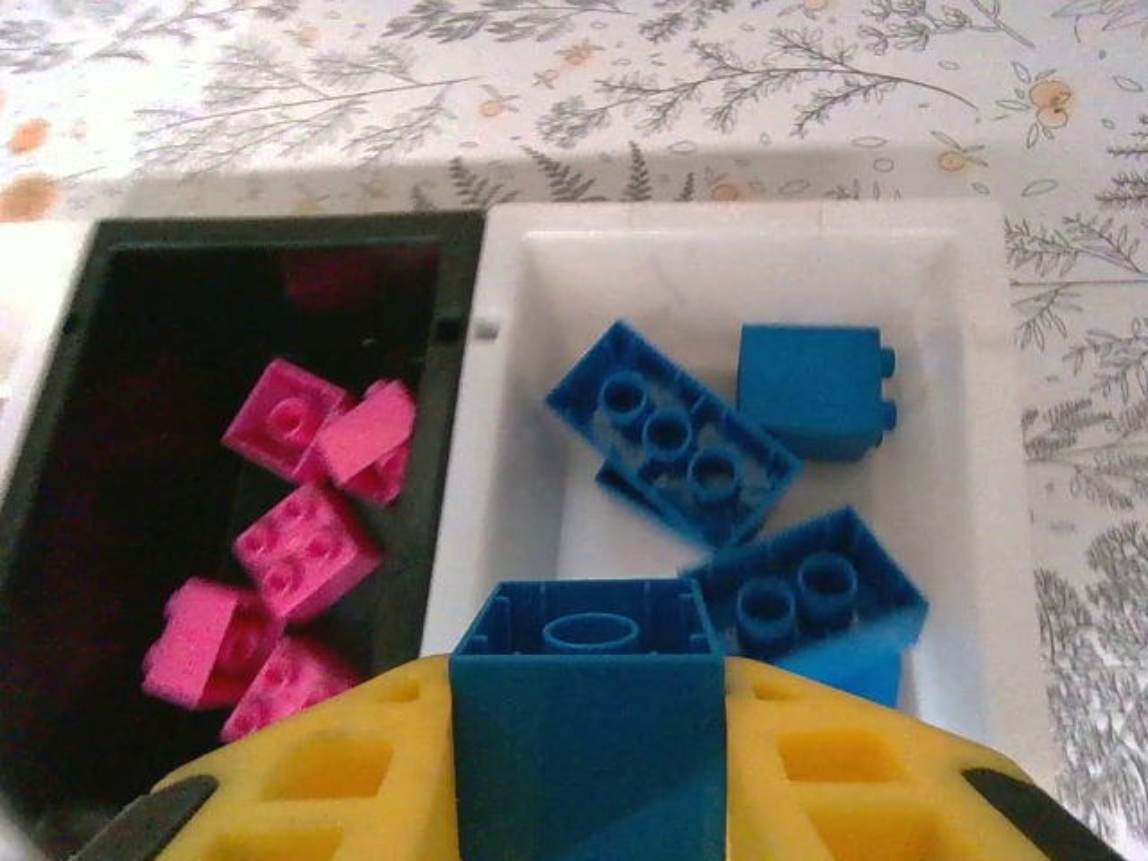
Query: Should the photographer's focus distance for the blue lego at column 587, row 682 be set farther or nearer compared with that for the blue brick at column 687, row 458?
(a) farther
(b) nearer
Result: b
Query: If the pink brick at column 305, row 551 and the blue brick at column 687, row 458 were swept leftward together in the camera's view, which of the blue brick at column 687, row 458 or the pink brick at column 305, row 551 would be at the back, liable to be bumped from behind?
(a) the pink brick
(b) the blue brick
Result: b
Query: If the blue lego at column 587, row 682 and the pink brick at column 305, row 551 were lined up directly in front of the lens without changing how far each is from it, which would be at least partly hidden, the pink brick at column 305, row 551 or the blue lego at column 587, row 682?
(a) the pink brick
(b) the blue lego
Result: a
Query: Along the camera's left-right direction, which way would the pink brick at column 305, row 551 have to move to get farther from the blue brick at column 687, row 458: right or left?
(a) right
(b) left
Result: b
